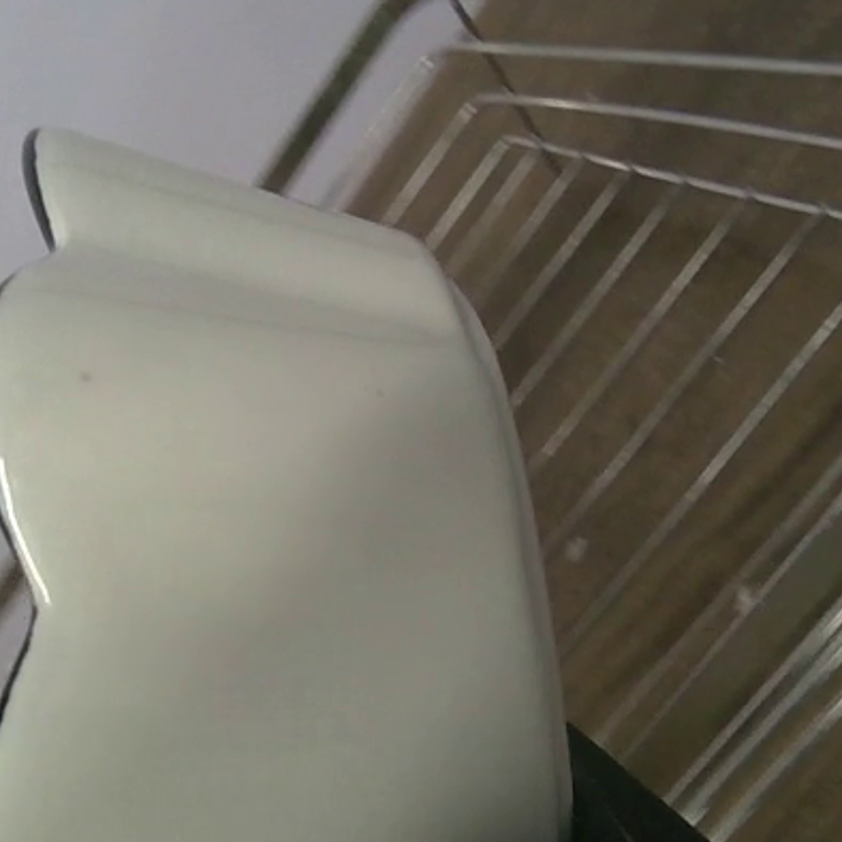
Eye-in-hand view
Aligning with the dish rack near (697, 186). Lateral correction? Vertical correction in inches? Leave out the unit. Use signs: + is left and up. [-5.9, 1.4]
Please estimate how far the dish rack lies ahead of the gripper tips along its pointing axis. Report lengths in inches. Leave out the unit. 11.0
